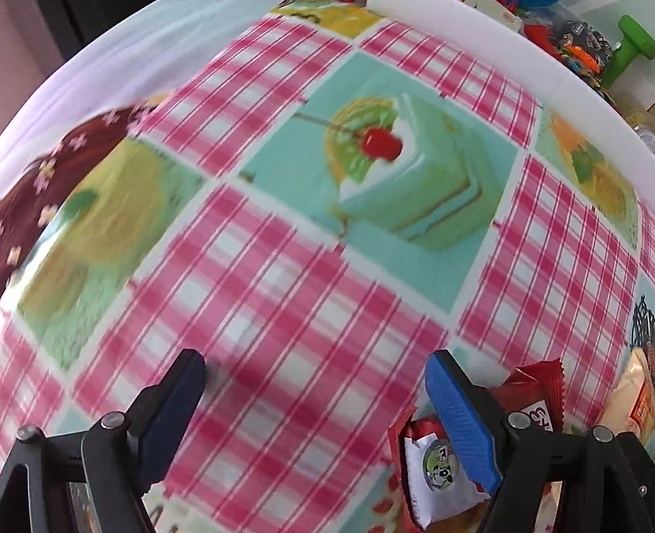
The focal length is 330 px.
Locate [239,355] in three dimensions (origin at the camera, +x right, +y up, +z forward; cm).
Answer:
(-3.4, -3.5, 12.1)

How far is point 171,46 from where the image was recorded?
173 mm

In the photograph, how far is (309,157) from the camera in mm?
150

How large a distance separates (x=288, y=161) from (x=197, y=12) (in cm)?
18.5

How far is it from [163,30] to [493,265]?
27.6cm

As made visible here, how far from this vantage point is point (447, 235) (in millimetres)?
147

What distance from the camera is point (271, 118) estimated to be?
155mm

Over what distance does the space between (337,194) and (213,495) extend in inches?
5.57

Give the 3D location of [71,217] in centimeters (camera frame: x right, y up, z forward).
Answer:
(-13.2, 2.5, 13.0)

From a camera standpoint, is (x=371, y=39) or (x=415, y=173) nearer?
(x=415, y=173)

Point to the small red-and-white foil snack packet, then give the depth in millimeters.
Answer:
[437,473], 95 millimeters

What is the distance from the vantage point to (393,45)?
0.589ft

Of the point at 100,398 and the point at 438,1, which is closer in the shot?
the point at 100,398

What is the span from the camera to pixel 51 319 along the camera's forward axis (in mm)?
113

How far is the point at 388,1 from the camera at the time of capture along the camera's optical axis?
0.214 m

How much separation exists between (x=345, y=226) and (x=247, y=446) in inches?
3.94

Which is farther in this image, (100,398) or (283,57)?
(283,57)

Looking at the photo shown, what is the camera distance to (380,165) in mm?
153
